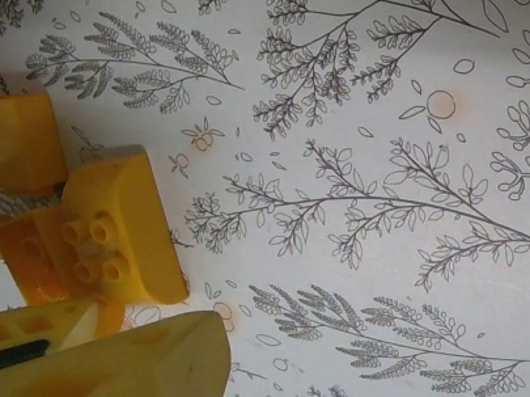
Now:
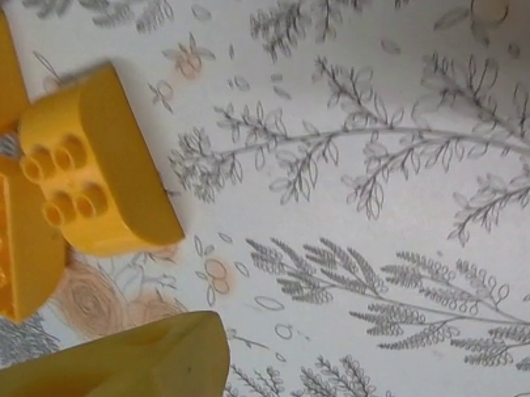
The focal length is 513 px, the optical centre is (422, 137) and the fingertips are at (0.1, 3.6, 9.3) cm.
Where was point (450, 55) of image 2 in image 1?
[412, 140]
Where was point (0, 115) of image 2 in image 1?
[43, 180]
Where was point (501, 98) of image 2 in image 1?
[453, 175]
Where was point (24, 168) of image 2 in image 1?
[64, 232]
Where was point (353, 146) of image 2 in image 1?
[337, 209]
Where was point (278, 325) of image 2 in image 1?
[275, 359]
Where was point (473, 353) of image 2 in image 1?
[438, 382]
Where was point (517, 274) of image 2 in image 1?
[471, 316]
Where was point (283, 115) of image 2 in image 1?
[280, 184]
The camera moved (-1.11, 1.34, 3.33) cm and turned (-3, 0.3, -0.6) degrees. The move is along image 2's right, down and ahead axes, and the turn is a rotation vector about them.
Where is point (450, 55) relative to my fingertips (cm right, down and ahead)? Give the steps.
Same point in image 1: (412, 140)
Lens distortion: small
Corrected for the turn = (412, 140) rotated by (3, -0.3, 0.6) degrees = (409, 113)
Disparity in y = 113 - 55 = 58 px
Pixels from centre = 113 - 137 = -24 px
Depth = (focal length × move down - pixels from centre × move ahead) / disparity = (513 × 1.34 - (-24) × 3.33) / 58 = (687.42 - (-79.92)) / 58 = 767.34 / 58 = 13.2 cm
Right of the camera = (x - centre x) × depth / focal length = (450 - 422) × 13.2 / 513 = 0.7 cm
Down from the camera = (y - centre y) × depth / focal length = (55 - 137) × 13.2 / 513 = -2.1 cm
Offset = (right, down, depth) - fingertips = (0.7, -2.1, 13.2) - (0.1, 3.6, 9.3) = (0.6, -5.7, 3.9) cm
Would the fingertips close on that exact spot? no
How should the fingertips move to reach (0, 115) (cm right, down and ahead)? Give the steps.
Same point in image 1: (43, 180)
Lens distortion: small
Corrected for the turn = (43, 180) rotated by (3, -0.3, 0.6) degrees = (40, 149)
Disparity in x = 40 - 0 = 40 px
Pixels from centre = 40 - 422 = -382 px
Depth = (focal length × move right - pixels from centre × move ahead) / disparity = (513 × (-1.11) - (-382) × 3.33) / 40 = (-569.43 - (-1272.06)) / 40 = 702.63 / 40 = 17.6 cm
Right of the camera ≈ -14.7 cm
Down from the camera ≈ -0.7 cm
Offset = (right, down, depth) - fingertips = (-14.7, -0.7, 17.6) - (0.1, 3.6, 9.3) = (-14.8, -4.3, 8.3) cm
Would the fingertips close on that exact spot? no
